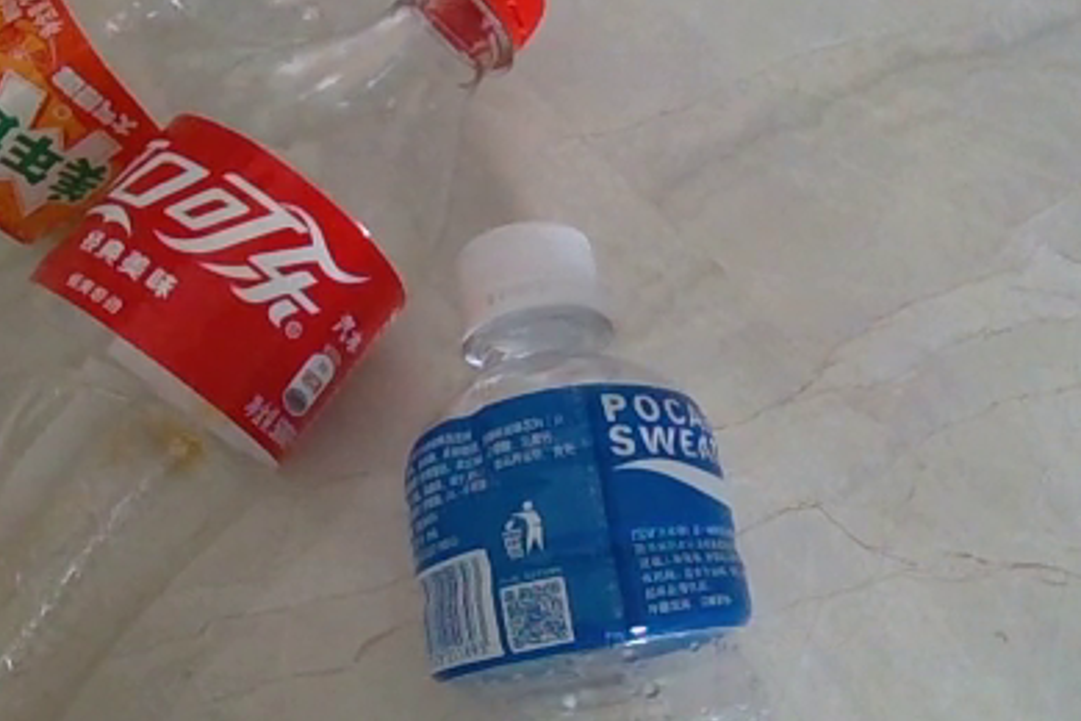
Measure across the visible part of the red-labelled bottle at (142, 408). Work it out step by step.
Real span ≈ 6.6 cm
Opposite edges: (15, 303), (245, 494)
Span in the image = √((245 - 15)² + (494 - 303)²) = 299 px
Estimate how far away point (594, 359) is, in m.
0.218
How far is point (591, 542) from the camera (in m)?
0.189
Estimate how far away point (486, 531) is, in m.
0.193
